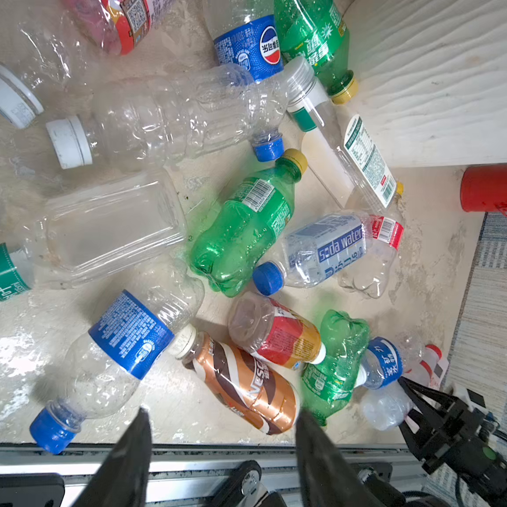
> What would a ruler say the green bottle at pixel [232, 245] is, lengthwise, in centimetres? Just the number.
15.8
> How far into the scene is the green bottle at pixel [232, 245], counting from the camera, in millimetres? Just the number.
266
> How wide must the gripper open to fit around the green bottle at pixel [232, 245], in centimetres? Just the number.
5.8
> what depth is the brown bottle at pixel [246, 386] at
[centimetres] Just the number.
28.8
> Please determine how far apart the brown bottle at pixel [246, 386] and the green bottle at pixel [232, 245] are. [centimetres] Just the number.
13.1
